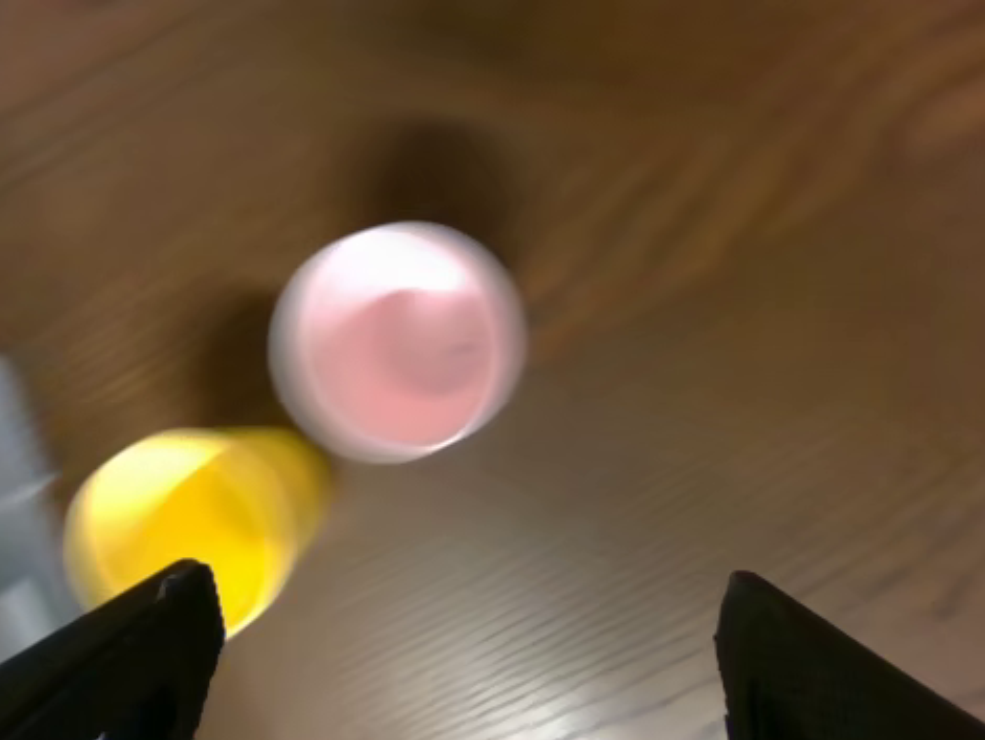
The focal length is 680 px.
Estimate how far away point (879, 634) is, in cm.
28.9
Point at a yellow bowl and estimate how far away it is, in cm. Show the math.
Position in the image: (206, 495)
Endpoints: (76, 495), (306, 543)
Span in pixels = √((306 - 76)² + (543 - 495)²) = 235 px
Actual span ≈ 8.4 cm
Distance = focal length × actual span / span in pixels = 680 × 8.4 / 235 = 24.3 cm
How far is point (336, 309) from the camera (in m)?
0.232
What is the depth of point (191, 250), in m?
0.320
